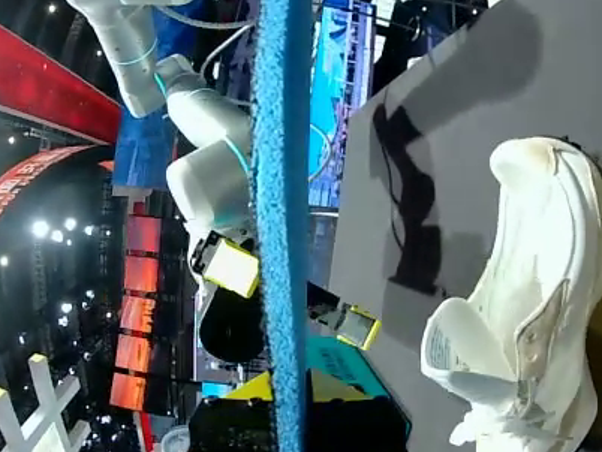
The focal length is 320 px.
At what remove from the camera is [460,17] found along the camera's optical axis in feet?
4.651

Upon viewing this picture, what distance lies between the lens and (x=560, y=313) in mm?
128

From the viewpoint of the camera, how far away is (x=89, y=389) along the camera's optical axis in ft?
15.635

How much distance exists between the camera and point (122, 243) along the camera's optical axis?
5.727m

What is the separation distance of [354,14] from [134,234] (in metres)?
5.612

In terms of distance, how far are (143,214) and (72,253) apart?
66.53 inches

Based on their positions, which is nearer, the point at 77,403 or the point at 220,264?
the point at 220,264

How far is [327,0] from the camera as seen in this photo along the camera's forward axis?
6.687 feet

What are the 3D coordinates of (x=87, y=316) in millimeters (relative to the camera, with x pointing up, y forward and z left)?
(-1737, 5223, 4391)

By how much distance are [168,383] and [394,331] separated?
22.028 ft

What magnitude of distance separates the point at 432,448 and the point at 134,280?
258.80 inches

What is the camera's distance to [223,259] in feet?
0.792

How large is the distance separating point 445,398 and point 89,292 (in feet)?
22.324

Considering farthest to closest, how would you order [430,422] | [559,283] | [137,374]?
1. [137,374]
2. [430,422]
3. [559,283]

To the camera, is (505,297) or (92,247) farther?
(92,247)

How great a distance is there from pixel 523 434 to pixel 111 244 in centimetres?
681.7

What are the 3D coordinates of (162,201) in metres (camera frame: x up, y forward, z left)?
(0.540, 6.007, 2.806)

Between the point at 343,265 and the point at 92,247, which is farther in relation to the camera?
the point at 92,247

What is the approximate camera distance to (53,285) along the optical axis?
4200mm

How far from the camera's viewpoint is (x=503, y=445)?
0.156m

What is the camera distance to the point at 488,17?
305 millimetres

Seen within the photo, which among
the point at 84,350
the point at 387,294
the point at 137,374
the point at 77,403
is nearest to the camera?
the point at 387,294

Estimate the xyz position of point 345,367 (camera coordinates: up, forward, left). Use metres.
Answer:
(-0.277, 0.575, -0.086)
